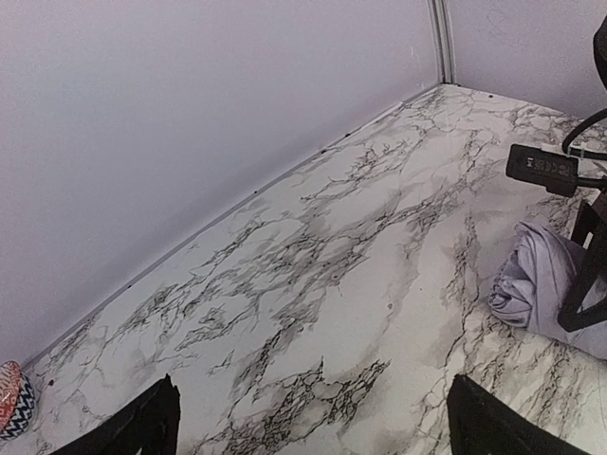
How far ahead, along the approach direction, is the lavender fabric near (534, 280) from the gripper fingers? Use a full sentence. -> Projected onto the approach axis, the distance from the fingertips to the lavender fabric near (534, 280) comes to 9.5 centimetres.
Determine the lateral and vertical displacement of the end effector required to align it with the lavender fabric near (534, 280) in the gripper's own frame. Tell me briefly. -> It's 15.8 centimetres right and 2.1 centimetres down.
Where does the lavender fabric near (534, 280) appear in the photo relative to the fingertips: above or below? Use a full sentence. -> The lavender fabric near (534, 280) appears above the fingertips in the photo.
